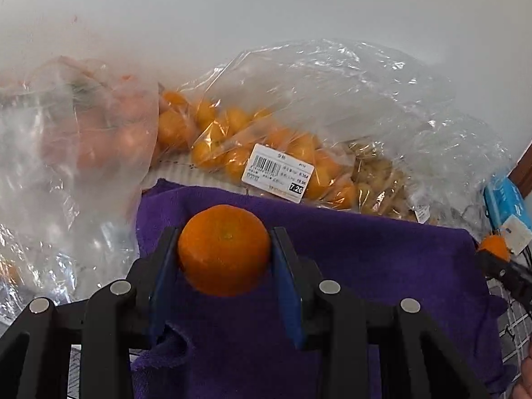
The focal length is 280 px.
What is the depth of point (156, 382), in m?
0.101
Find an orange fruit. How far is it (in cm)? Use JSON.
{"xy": [224, 246], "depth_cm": 9.6}
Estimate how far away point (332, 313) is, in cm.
6.2
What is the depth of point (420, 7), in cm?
22.7
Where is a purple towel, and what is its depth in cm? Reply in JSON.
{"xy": [227, 373], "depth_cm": 13.4}
